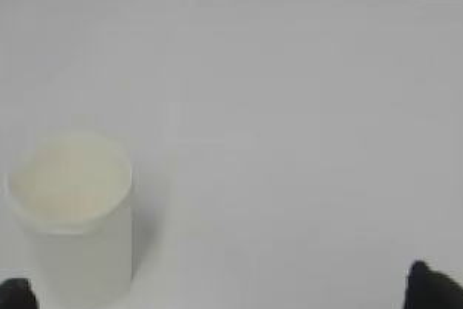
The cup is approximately 6.0 cm in width.
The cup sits 44.7 cm from the camera.
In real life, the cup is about 10.4 cm long.
